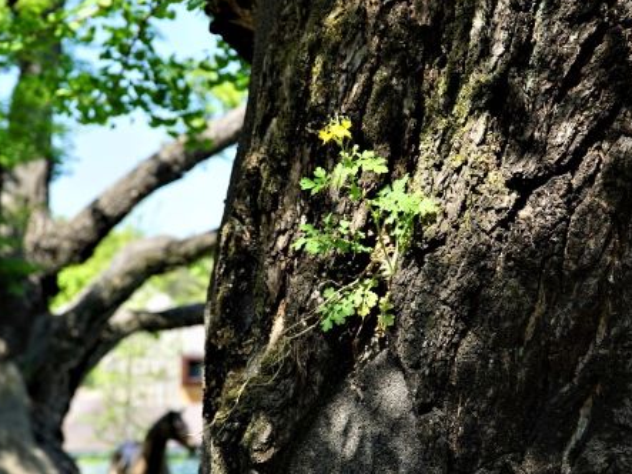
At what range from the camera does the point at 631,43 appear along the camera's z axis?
3733 millimetres

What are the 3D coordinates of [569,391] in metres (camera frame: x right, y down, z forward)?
(0.91, 0.56, 3.75)

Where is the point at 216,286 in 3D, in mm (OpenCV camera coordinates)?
(-440, 217, 4597)

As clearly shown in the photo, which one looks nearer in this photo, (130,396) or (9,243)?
(9,243)

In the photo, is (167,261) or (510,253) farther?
(167,261)

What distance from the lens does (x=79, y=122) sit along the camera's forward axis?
28.2ft

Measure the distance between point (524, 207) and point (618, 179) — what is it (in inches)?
13.3

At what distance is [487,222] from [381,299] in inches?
20.5

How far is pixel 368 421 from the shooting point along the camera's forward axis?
403 centimetres

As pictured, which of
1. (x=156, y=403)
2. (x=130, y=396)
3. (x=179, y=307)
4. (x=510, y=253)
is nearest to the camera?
(x=510, y=253)

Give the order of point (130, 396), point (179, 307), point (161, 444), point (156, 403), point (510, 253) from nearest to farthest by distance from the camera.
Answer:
point (510, 253) → point (179, 307) → point (161, 444) → point (130, 396) → point (156, 403)

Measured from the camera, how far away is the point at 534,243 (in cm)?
370

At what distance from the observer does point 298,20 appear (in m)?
4.45

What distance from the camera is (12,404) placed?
14437mm

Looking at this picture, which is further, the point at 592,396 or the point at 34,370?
the point at 34,370

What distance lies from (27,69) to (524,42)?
14347 mm

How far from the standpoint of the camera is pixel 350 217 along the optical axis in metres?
4.06

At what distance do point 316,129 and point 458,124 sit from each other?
0.62 m

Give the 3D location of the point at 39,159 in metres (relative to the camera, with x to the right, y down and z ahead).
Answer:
(-4.68, -1.31, 17.65)

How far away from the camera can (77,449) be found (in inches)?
2010

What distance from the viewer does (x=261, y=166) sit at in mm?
4420

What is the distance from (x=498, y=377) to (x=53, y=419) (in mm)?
12477

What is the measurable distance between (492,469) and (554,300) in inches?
25.8
